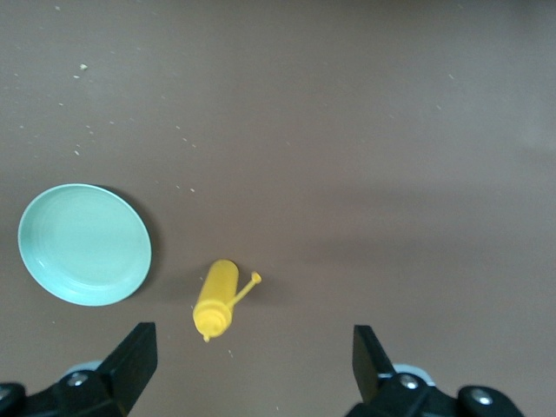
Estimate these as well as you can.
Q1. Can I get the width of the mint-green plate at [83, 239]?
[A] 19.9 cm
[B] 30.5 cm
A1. A

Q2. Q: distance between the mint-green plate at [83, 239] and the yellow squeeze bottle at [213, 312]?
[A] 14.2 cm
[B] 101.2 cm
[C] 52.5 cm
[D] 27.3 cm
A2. D

